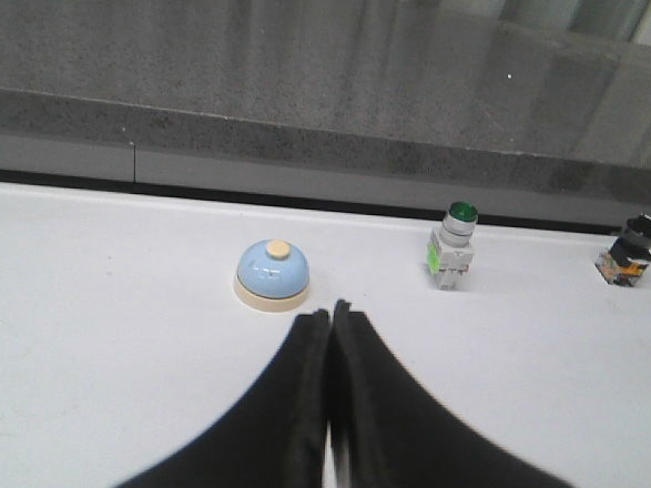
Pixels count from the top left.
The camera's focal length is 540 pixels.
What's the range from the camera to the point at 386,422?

74 mm

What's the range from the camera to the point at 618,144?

612 mm

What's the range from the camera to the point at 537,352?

460 mm

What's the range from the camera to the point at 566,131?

619 mm

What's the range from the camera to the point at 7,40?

530 mm

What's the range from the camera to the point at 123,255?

458 mm

